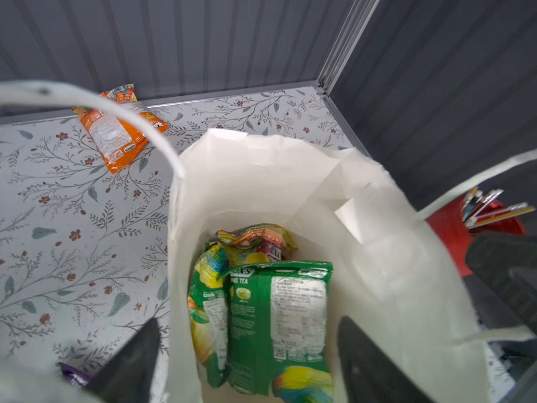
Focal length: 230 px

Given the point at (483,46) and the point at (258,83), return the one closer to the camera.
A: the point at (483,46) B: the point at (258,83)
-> A
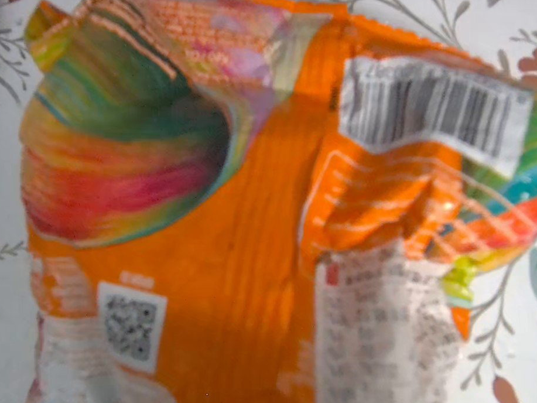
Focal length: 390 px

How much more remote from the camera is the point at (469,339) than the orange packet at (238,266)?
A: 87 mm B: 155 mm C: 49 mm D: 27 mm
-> C
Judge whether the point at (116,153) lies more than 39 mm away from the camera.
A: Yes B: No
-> A
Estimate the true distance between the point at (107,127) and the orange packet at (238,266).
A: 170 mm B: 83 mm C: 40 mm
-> C
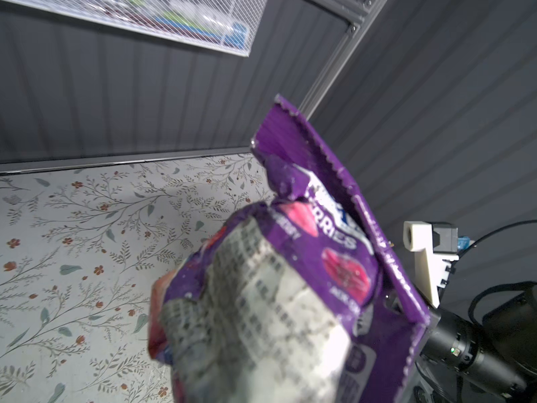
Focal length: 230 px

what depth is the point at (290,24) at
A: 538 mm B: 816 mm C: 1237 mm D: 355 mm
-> A
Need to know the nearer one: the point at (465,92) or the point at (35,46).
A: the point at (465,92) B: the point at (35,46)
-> B
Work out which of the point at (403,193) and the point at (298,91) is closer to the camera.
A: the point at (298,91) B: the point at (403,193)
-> B
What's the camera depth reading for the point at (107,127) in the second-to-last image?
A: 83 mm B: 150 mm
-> A
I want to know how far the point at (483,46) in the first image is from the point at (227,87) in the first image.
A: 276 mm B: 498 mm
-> B
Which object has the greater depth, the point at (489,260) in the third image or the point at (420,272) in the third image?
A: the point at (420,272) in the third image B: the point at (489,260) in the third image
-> B
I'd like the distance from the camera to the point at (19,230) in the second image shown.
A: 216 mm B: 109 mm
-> B
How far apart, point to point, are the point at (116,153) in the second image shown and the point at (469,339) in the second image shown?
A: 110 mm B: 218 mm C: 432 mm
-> A
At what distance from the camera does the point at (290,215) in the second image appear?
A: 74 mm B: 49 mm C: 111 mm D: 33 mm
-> A
